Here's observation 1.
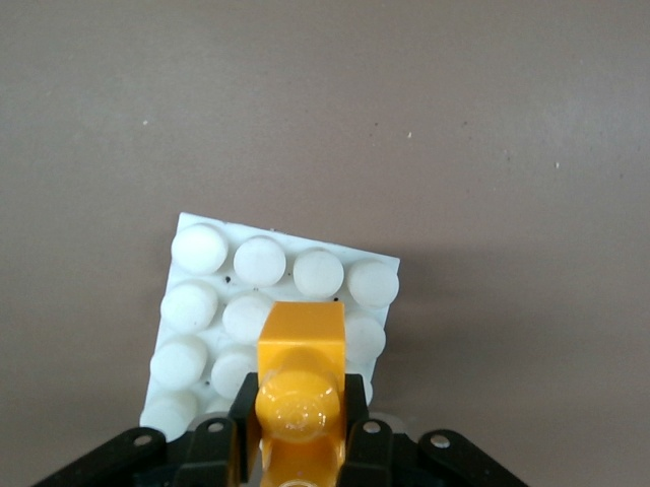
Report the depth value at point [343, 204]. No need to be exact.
Roughly 23 centimeters

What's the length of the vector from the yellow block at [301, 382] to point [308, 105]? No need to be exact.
Roughly 15 centimeters

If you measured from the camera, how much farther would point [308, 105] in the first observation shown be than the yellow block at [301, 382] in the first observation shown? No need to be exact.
Roughly 9 centimeters

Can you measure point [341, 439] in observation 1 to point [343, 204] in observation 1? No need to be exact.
Roughly 13 centimeters

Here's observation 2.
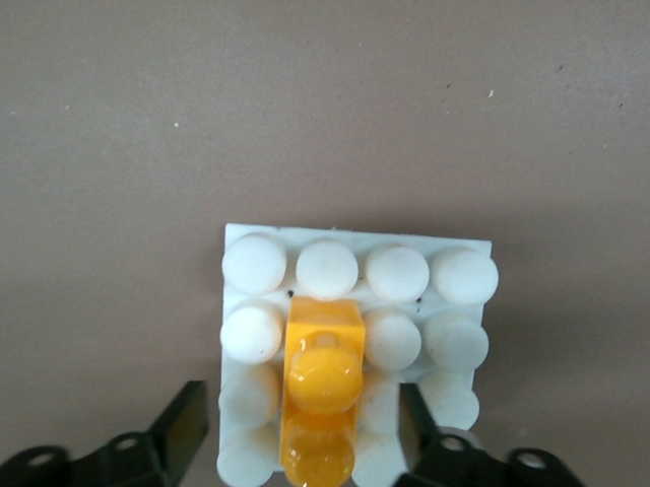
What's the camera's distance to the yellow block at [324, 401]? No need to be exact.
Roughly 15 centimeters

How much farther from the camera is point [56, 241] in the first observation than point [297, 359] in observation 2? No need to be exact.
6 centimeters

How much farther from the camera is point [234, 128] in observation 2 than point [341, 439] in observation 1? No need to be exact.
4 centimeters

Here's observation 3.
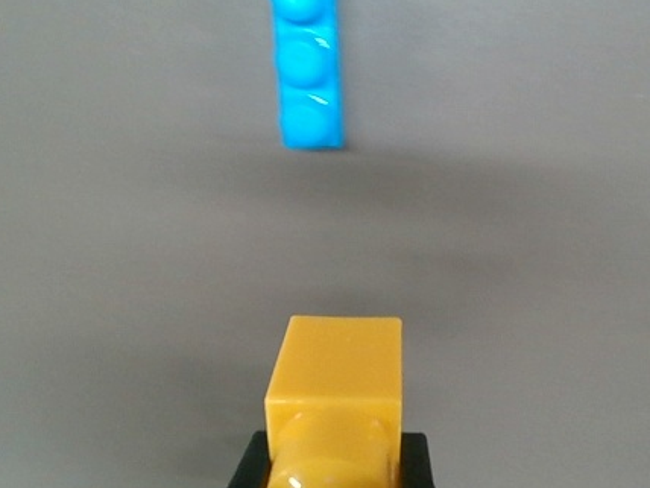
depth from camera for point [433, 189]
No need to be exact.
Roughly 37 centimeters

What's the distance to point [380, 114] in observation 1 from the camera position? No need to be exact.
Roughly 22 centimeters

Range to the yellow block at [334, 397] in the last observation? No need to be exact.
Roughly 13 centimeters

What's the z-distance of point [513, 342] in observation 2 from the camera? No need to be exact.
Roughly 20 centimeters

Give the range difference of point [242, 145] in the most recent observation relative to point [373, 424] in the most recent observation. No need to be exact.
Roughly 24 centimeters

